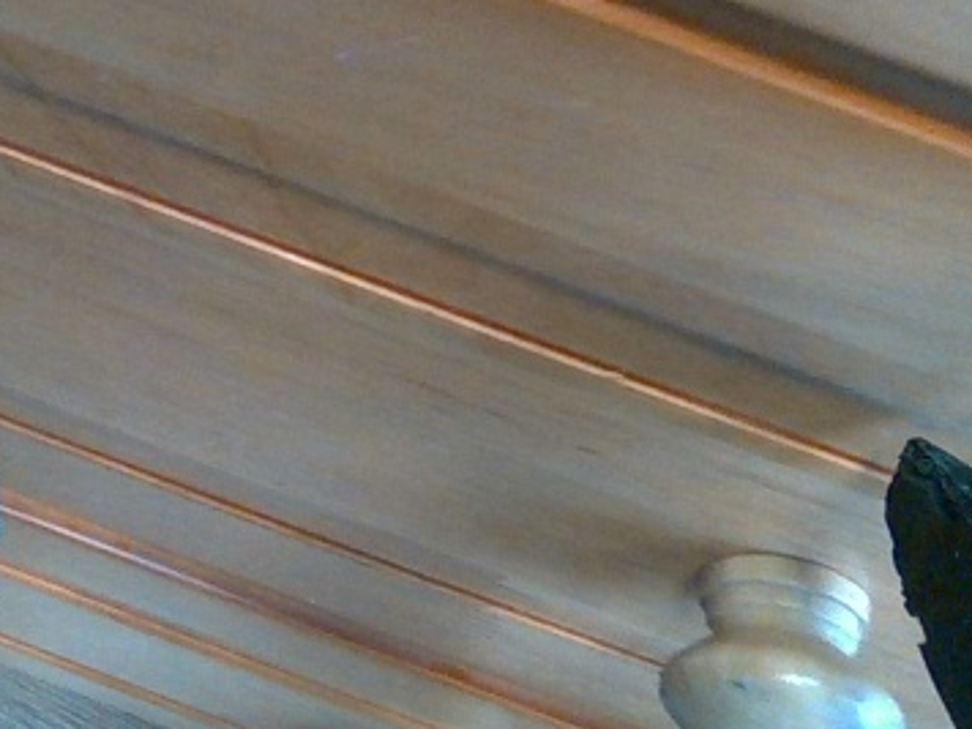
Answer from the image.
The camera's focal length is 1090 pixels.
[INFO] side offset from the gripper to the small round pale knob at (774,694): 1.4 in to the right
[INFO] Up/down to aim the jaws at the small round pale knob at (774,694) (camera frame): Down
